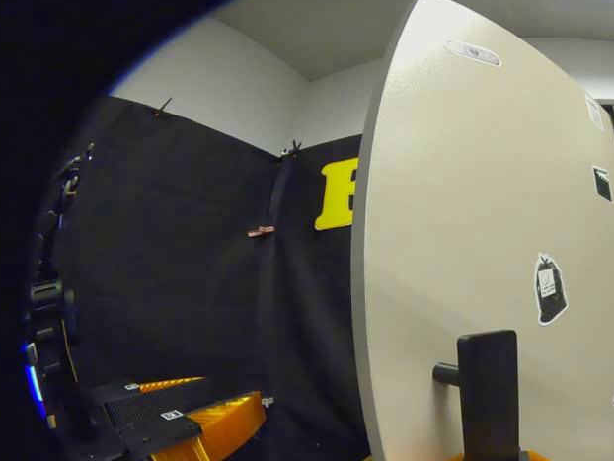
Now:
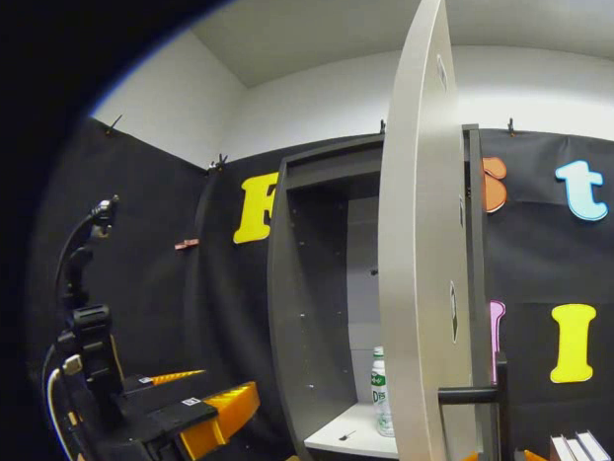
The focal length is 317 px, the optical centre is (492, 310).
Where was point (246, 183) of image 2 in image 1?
[325, 168]
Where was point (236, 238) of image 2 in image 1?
[318, 224]
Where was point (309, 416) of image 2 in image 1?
hidden
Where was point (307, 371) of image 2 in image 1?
hidden
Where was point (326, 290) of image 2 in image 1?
hidden
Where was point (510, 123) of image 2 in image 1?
hidden
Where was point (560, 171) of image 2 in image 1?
out of view
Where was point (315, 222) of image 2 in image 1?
hidden
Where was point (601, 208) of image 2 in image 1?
out of view
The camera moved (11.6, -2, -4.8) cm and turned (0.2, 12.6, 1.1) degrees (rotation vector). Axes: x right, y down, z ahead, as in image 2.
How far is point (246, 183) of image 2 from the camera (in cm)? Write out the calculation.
Match in image 1: (325, 168)
Lens distortion: too large to triangulate
Estimated depth ≈ 70.5 cm
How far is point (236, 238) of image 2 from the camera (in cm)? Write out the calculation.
Match in image 1: (318, 224)
Lens distortion: too large to triangulate
Estimated depth ≈ 71.3 cm
